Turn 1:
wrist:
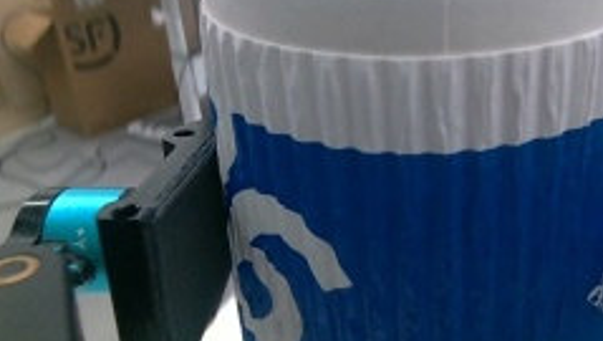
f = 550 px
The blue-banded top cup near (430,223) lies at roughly 64 millimetres from the camera.
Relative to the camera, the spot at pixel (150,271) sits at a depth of 74 millimetres.
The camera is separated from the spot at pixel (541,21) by 55 millimetres.
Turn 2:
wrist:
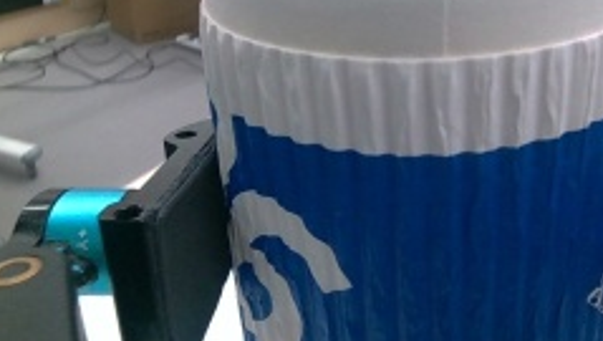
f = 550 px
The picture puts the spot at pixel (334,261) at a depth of 70 millimetres.
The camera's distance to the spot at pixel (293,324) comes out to 78 millimetres.
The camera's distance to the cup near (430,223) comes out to 64 millimetres.
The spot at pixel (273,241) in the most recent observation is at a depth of 75 millimetres.
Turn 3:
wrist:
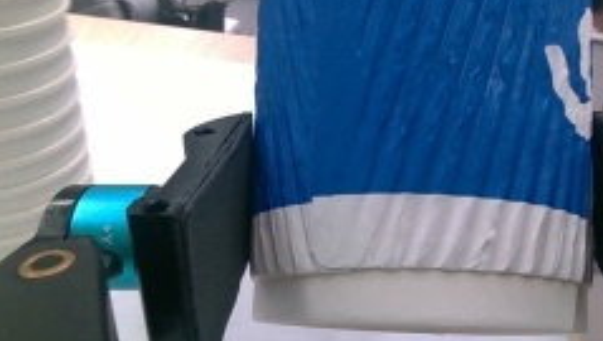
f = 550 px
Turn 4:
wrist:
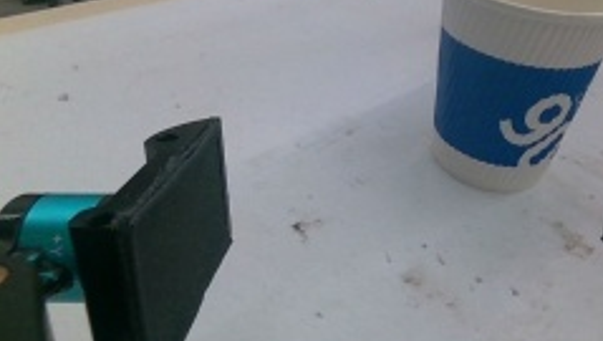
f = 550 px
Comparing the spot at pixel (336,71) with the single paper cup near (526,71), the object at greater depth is the spot at pixel (336,71).
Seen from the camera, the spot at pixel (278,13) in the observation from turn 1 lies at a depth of 62 millimetres.
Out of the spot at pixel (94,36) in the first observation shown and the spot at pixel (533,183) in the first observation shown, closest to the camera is the spot at pixel (533,183) in the first observation shown.
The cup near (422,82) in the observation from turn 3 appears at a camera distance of 78 millimetres.
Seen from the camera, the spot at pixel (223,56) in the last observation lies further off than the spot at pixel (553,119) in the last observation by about 123 millimetres.
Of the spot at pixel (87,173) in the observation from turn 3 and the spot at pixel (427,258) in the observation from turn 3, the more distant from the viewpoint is the spot at pixel (87,173) in the observation from turn 3.
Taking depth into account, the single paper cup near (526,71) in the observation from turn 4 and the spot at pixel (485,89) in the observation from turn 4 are 18 millimetres apart.
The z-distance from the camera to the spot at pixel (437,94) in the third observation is 78 millimetres.
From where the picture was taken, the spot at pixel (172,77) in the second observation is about 2219 millimetres away.
